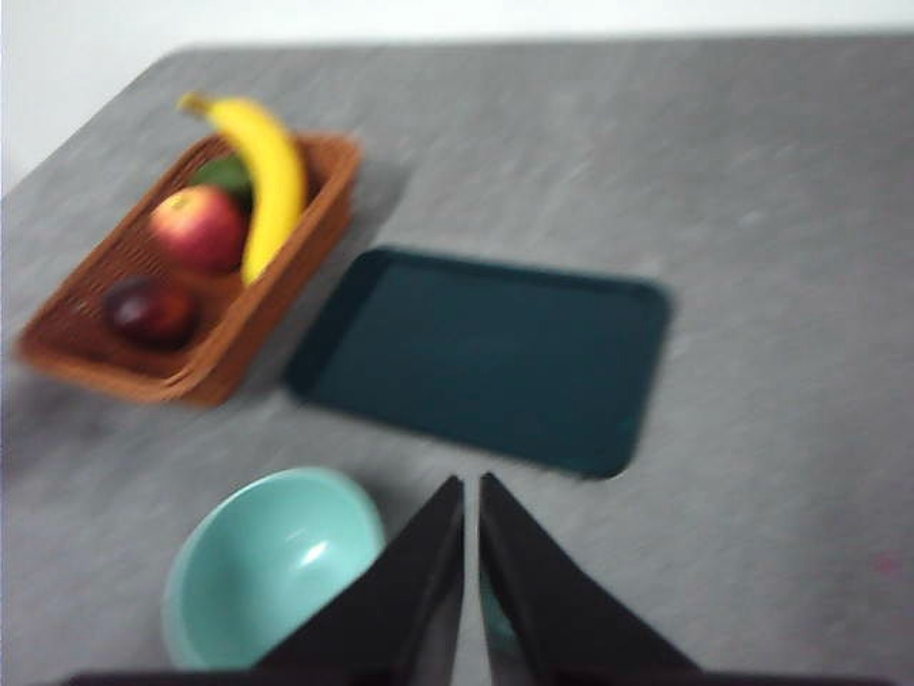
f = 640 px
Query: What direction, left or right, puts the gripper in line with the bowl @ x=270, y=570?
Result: Left
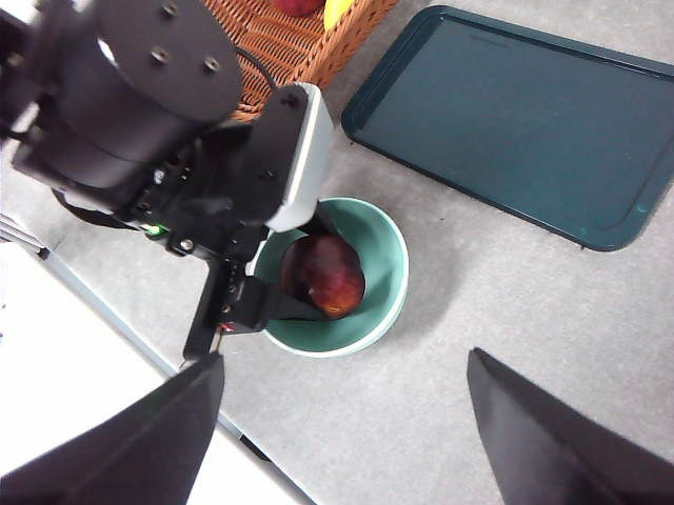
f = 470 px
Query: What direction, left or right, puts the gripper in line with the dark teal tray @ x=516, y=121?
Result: Right
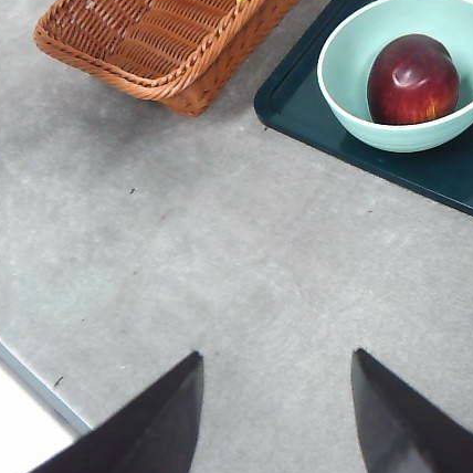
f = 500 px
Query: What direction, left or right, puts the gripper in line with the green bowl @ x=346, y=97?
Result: Right
